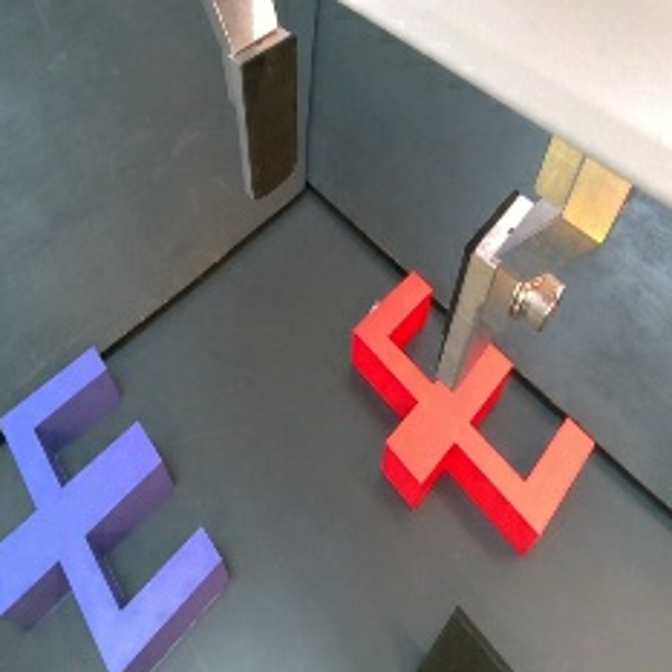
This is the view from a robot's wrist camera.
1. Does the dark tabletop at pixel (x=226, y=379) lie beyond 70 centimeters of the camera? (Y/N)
N
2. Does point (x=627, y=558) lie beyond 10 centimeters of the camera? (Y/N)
Y
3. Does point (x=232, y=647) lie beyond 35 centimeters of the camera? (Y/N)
N
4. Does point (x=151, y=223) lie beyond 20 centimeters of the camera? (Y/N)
Y
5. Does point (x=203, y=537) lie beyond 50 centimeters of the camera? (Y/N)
N
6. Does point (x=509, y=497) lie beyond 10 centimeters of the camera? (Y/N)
Y
